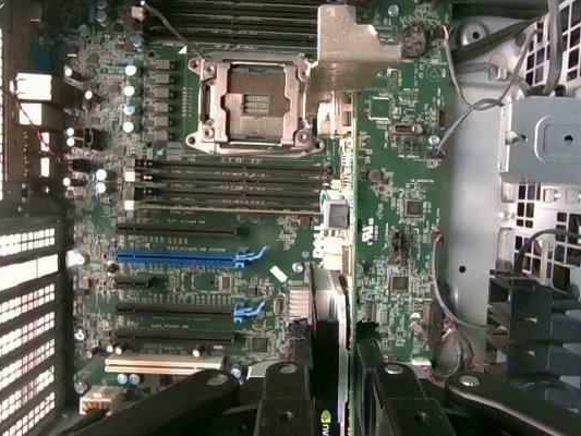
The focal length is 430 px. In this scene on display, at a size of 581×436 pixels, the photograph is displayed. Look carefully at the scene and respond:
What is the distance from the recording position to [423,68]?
317mm

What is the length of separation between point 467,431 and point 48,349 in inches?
12.31

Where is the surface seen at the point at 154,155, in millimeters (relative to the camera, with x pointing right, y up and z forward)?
(-101, 47, 324)

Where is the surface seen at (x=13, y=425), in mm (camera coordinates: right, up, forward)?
(-176, -133, 280)

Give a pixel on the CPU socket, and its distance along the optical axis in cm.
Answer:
(253, 104), 31.8 cm

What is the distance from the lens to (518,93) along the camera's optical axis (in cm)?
32.4

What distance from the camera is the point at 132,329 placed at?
331 mm

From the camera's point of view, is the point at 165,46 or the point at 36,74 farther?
the point at 165,46

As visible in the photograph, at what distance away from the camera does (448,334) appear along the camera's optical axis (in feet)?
1.074

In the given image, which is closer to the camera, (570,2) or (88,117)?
(570,2)

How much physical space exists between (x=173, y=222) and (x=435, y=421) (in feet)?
0.894

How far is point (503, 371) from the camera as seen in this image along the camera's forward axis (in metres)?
0.259

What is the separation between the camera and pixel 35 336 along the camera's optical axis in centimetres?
30.0

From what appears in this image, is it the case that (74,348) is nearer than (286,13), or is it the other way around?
(286,13)

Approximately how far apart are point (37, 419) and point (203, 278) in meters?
0.147

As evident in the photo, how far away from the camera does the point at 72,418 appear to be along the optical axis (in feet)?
1.074

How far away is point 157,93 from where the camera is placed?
12.48 inches

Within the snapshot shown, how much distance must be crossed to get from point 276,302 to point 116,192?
14.6 cm

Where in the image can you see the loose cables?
[451,67]
